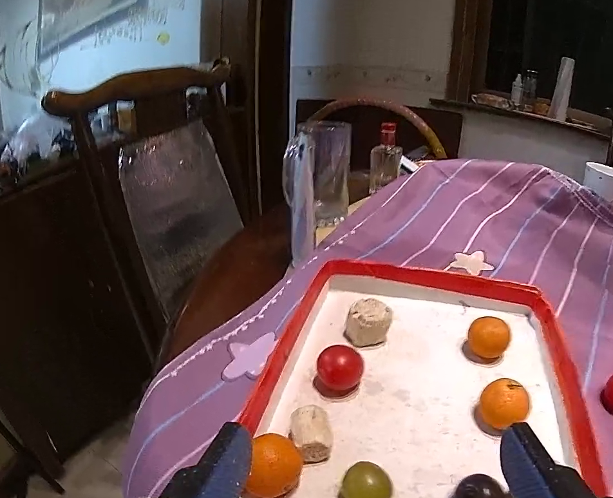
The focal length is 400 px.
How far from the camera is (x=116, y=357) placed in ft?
3.58

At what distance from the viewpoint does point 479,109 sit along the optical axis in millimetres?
1513

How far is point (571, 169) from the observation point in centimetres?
139.0

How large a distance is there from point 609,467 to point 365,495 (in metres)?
0.16

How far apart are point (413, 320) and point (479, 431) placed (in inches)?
4.84

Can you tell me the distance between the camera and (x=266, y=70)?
64.89 inches

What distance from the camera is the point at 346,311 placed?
340mm

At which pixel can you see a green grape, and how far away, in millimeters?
(367,486), 168 millimeters

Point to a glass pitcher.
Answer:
(323, 169)

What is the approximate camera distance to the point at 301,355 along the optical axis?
29.2 centimetres

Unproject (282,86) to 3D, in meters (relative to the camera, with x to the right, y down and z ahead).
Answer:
(-0.128, -0.737, 1.693)

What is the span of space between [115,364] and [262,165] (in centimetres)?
110.8

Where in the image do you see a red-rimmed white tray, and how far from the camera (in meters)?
(565, 356), 0.234 meters

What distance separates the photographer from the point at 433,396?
0.802 ft

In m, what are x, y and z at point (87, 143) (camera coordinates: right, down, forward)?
(-0.318, -0.162, 0.498)

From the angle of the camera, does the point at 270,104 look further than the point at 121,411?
Yes

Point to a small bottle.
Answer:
(385, 153)

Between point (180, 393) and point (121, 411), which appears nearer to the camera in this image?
point (180, 393)

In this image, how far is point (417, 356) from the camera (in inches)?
11.09

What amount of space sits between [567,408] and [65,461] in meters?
1.36

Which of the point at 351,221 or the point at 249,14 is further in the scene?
the point at 249,14

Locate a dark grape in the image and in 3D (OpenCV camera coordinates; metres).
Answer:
(475,495), at (0.081, 0.120, 0.154)

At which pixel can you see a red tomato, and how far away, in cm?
[339,366], 24.6 cm
